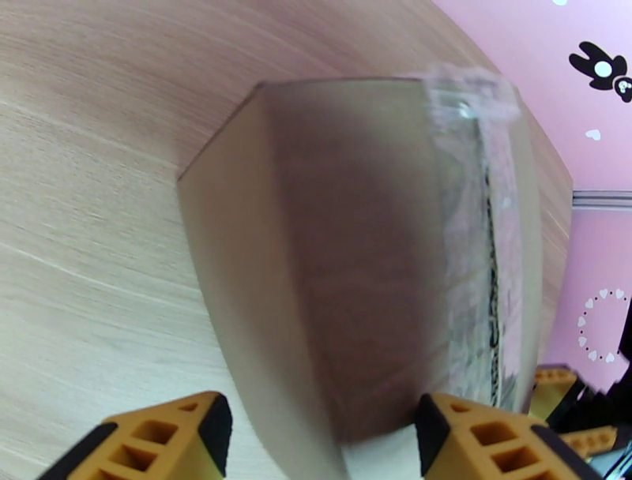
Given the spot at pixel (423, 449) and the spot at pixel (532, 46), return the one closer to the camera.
spot at pixel (423, 449)
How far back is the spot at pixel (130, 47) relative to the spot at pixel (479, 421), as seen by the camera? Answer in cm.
10.7
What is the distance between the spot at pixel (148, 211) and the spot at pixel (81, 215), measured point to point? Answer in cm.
4.9
